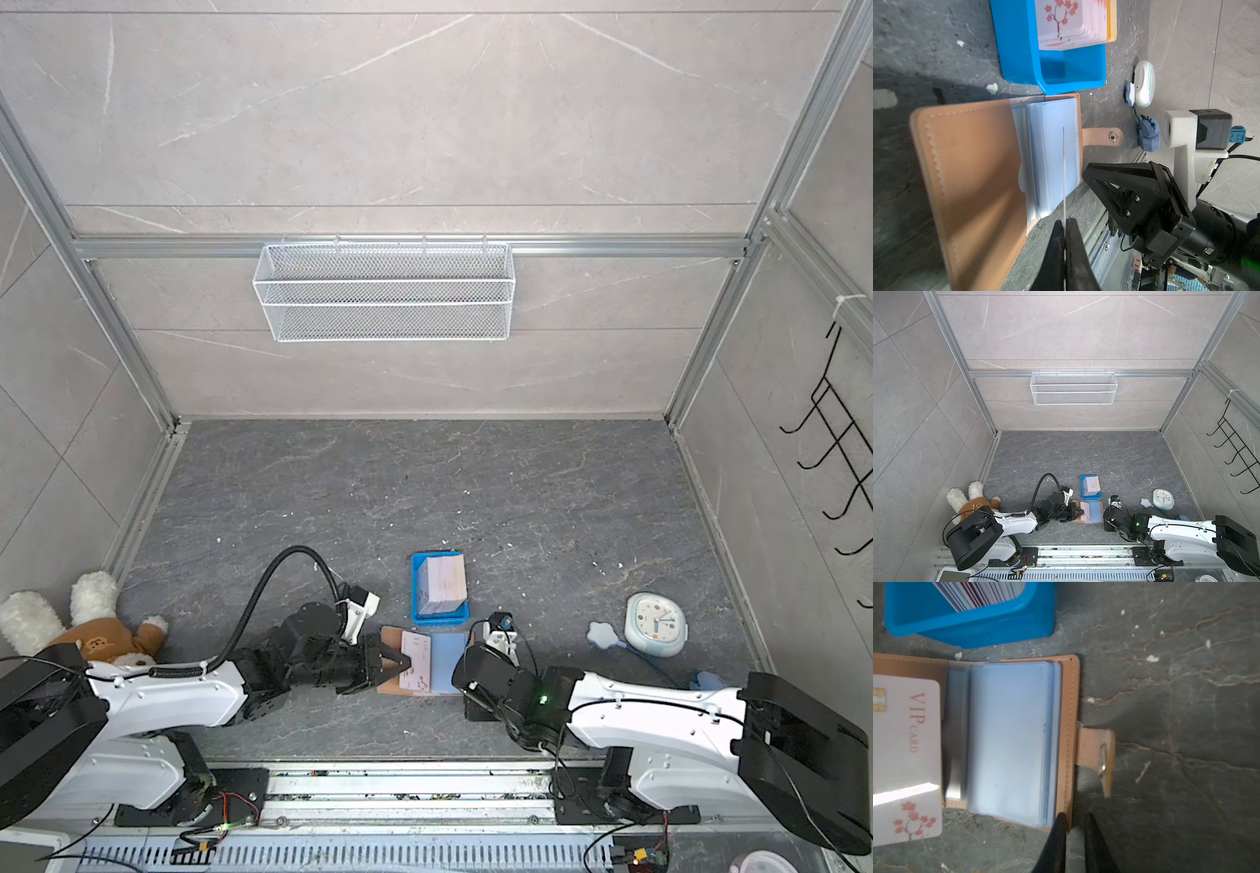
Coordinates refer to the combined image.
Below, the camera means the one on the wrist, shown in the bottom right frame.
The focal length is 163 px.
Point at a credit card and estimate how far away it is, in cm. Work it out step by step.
Position in the image: (897, 733)
Edges: (897, 676), (897, 842)
Apparent span = 842 - 676 = 166 px
Actual span ≈ 8.9 cm
Depth = focal length · actual span / apparent span = 163 · 8.9 / 166 = 8.7 cm
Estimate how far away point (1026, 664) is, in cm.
10.4
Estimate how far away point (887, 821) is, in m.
0.092
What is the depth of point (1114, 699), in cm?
9.8
